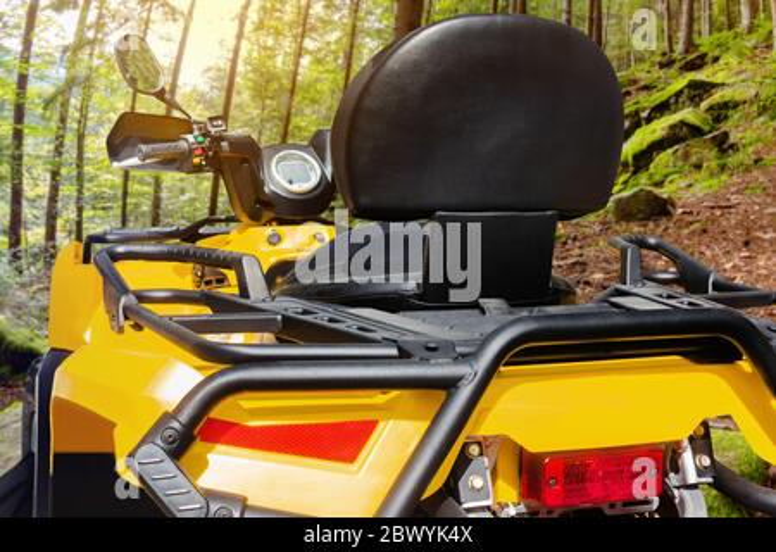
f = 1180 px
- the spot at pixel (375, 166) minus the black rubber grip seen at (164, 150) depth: -0.65 metres.
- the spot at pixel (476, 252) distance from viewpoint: 1.60 metres.
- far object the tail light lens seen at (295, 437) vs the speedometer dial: The speedometer dial.
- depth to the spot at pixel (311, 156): 2.37 metres.
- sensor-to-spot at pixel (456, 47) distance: 1.56 metres.
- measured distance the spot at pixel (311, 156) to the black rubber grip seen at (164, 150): 0.31 metres.
